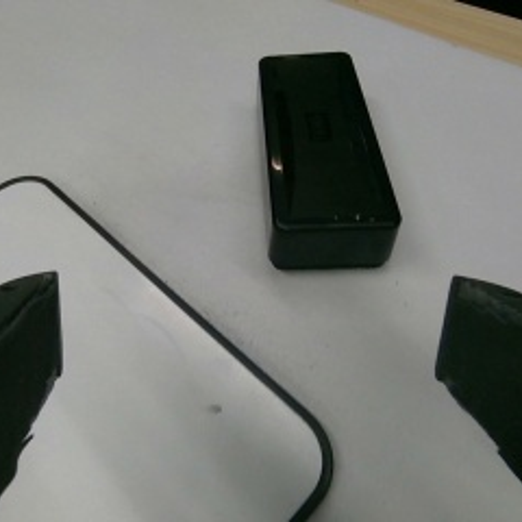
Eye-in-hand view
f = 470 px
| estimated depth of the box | 0.199 metres |
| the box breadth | 0.047 metres |
